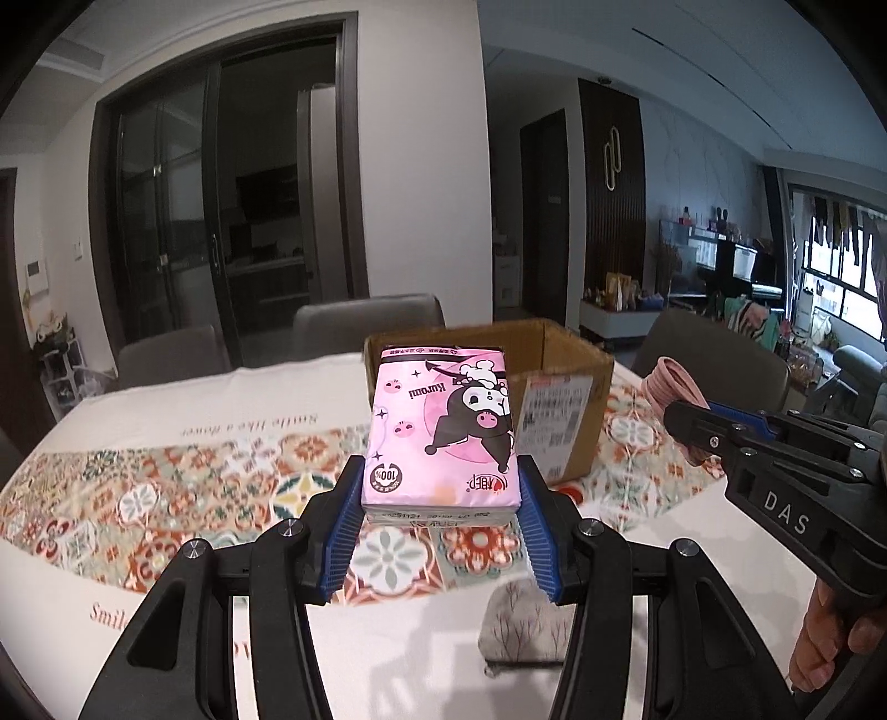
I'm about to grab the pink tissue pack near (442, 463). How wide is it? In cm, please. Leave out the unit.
4.9
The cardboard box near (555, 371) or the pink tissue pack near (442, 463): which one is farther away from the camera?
cardboard box
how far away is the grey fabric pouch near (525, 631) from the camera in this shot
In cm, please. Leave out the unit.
20.2
